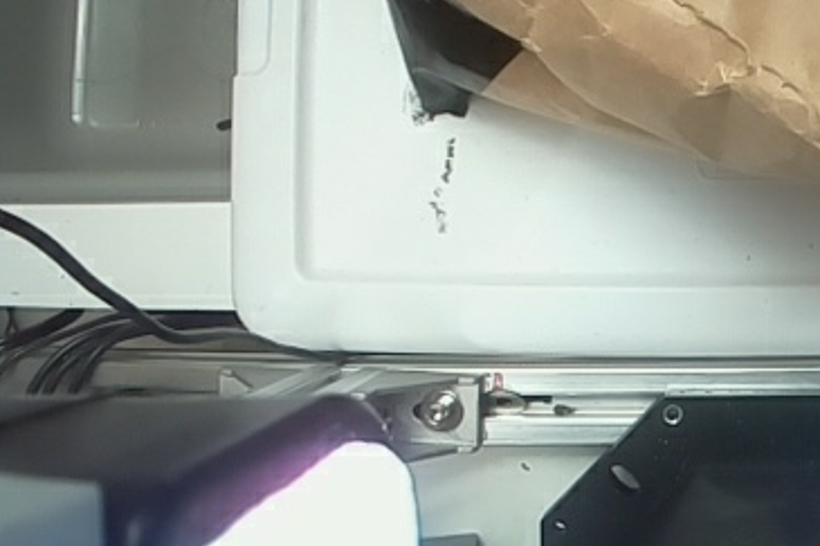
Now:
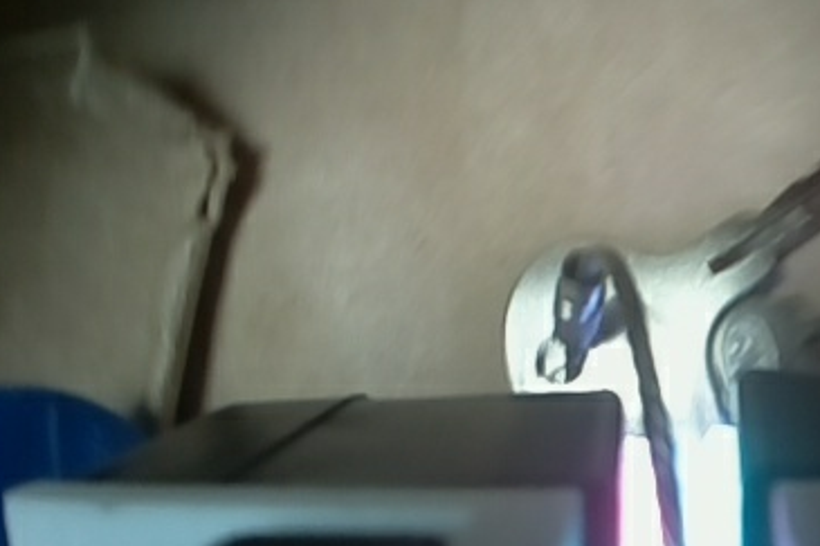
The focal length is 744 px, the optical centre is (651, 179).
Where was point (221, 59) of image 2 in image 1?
out of view
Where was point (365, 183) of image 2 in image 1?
out of view
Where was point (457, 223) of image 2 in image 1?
out of view
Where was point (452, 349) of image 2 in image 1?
out of view
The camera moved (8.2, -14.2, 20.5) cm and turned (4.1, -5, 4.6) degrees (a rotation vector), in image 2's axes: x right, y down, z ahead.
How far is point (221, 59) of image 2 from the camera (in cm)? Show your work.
Same point in image 1: out of view, so can't triangulate
Estimated depth ≈ 9.4 cm
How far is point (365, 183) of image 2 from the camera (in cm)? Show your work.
Same point in image 1: out of view, so can't triangulate
Estimated depth ≈ 9.1 cm
